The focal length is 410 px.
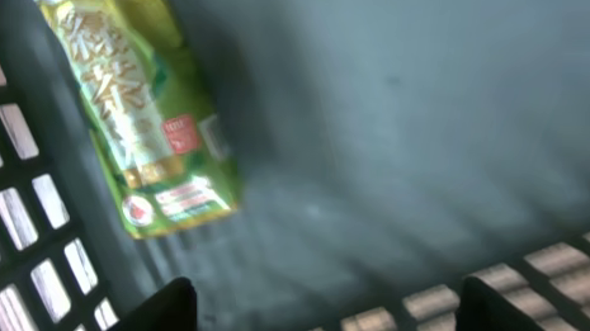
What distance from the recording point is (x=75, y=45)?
0.167 meters

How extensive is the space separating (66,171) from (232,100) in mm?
93

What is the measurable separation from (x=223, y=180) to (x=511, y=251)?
16.8 centimetres

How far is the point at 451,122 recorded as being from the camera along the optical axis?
8.88 inches

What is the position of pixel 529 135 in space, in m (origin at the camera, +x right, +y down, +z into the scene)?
(0.135, -0.018, 0.228)

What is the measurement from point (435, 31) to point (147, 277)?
21.1 centimetres

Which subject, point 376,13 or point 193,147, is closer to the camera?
point 193,147

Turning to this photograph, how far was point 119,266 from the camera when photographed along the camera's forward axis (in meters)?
0.234

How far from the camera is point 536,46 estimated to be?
0.715ft

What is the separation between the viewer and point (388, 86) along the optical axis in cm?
22.1

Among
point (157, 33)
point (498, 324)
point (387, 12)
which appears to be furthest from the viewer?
point (387, 12)

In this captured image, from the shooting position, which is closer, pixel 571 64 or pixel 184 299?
pixel 184 299

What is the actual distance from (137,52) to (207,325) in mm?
159

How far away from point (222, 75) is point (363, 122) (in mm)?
79

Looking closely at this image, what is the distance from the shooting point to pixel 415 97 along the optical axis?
8.75 inches

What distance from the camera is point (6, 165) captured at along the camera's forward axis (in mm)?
186

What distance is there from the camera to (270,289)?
243 mm

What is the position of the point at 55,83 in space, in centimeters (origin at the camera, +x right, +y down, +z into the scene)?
(-12.2, -4.2, 21.6)

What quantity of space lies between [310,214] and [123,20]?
0.134 m

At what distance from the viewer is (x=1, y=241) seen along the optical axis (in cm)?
17.3

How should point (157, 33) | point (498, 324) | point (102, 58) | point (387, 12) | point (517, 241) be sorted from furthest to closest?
point (517, 241) → point (387, 12) → point (157, 33) → point (102, 58) → point (498, 324)

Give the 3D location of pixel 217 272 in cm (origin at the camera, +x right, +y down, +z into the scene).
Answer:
(-4.4, 6.1, 24.1)

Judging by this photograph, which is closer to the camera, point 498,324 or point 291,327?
point 498,324
